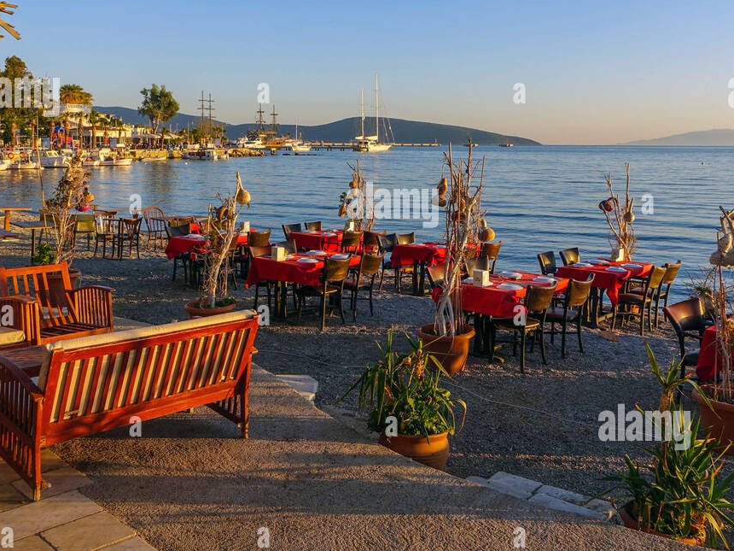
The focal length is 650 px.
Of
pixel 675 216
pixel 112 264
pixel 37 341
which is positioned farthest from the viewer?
pixel 675 216

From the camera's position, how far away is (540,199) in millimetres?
42295

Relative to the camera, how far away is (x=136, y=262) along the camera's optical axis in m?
14.8

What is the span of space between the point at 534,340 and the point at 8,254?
12.5m

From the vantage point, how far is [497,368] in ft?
25.2

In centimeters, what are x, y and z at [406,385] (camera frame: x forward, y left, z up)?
(466, -29, -77)

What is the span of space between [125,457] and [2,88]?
29.4 feet

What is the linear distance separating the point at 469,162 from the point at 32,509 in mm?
4704

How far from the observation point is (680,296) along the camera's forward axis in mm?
14078

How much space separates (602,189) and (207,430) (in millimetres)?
50625

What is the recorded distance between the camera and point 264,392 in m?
5.38

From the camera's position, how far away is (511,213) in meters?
34.8

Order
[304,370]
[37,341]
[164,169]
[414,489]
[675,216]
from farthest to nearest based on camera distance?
[164,169]
[675,216]
[304,370]
[37,341]
[414,489]

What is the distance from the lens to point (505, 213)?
34.8 metres

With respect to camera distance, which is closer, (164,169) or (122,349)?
(122,349)

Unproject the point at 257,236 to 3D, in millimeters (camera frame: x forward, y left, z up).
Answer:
(12108, 2009, 734)

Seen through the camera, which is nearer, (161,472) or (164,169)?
(161,472)

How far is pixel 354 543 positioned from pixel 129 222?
14.7 meters

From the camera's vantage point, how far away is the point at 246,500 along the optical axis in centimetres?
355

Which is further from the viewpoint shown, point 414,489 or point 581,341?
point 581,341

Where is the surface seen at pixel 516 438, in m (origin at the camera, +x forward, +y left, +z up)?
(5.62, -1.29, -1.39)

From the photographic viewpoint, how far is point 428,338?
7026 mm

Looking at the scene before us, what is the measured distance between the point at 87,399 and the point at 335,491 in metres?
1.44
